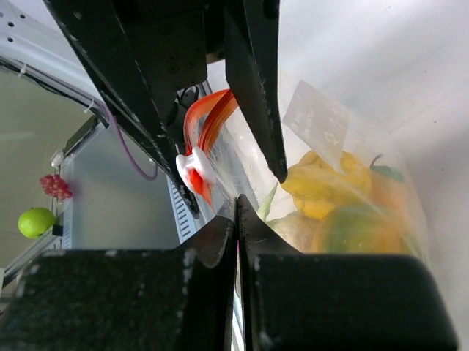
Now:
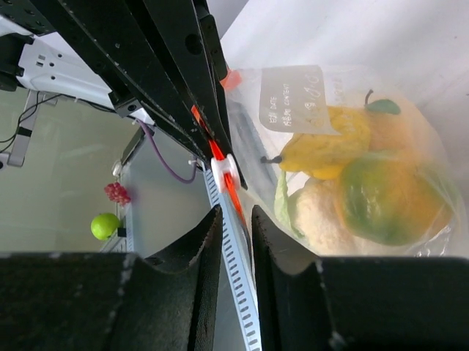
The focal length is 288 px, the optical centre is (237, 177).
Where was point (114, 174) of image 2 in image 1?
[53, 165]
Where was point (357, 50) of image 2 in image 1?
[337, 69]
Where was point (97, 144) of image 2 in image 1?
[31, 131]
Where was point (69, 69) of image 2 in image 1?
[33, 35]
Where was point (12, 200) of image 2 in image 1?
out of view
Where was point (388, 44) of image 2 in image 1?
[365, 68]
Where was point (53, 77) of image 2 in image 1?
[10, 39]
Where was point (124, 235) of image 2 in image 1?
[60, 234]
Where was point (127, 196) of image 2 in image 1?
[69, 190]
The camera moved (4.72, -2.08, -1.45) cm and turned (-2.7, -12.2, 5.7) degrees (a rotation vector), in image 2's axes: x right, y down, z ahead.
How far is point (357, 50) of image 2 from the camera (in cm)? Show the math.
Same point in image 1: (337, 69)
Lens distortion: small
Corrected for the turn = (337, 69) rotated by (2.7, 12.2, -5.7) degrees = (401, 27)
Shift in x = 401 - 357 = 44 px
Pixels from centre = 401 - 237 = 164 px
Depth = (focal length * move right - pixels from centre * move ahead) / shift = (288 * 4.72 - 164 * (-1.45)) / 44 = (1359.36 - (-237.8)) / 44 = 1597.16 / 44 = 36.3 cm
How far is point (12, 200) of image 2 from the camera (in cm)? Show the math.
Same point in image 1: out of view, so can't triangulate
Estimated depth ~ 109.7 cm
